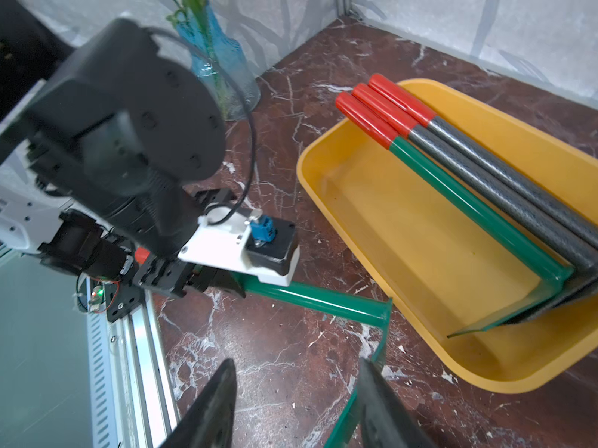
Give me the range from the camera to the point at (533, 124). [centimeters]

Roughly 38.3cm from the viewpoint.

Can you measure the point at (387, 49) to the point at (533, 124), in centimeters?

Roughly 32.3cm in a straight line.

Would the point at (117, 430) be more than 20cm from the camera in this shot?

Yes

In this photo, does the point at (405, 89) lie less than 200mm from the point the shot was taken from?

No

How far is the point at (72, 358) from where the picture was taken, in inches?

It's roughly 16.9in from the lens.

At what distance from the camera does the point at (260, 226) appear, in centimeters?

About 16.4cm.

